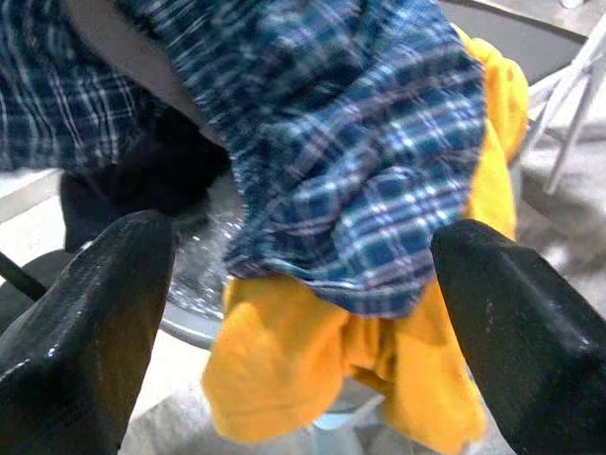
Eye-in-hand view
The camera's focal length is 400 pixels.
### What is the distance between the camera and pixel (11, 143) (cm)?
22.9cm.

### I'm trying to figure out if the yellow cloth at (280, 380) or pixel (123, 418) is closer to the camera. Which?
Pixel (123, 418).

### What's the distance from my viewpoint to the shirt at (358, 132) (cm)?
16.8cm.

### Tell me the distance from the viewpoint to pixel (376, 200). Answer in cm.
16.2cm.

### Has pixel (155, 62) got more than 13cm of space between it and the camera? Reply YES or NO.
YES.

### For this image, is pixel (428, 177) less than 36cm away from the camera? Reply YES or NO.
YES.

